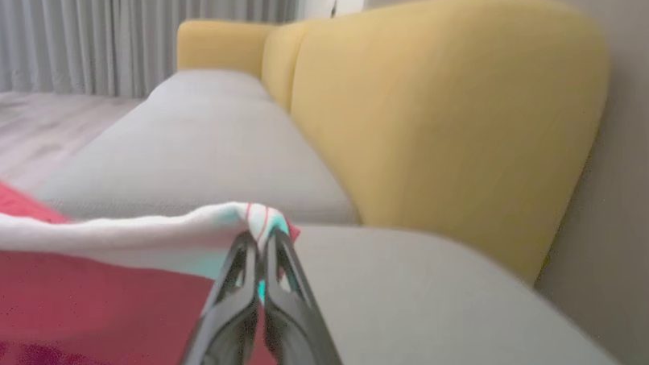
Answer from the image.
(1) What's the distance from my viewpoint to the surface at (201, 152)? Answer in a sentence.
Solution: The surface at (201, 152) is at a depth of 76cm.
(2) What's the distance from my viewpoint to the surface at (284, 15)? Answer in a sentence.
Solution: The surface at (284, 15) is at a depth of 357cm.
(3) What's the distance from my viewpoint to the surface at (241, 94)? Answer in a sentence.
Solution: The surface at (241, 94) is at a depth of 166cm.
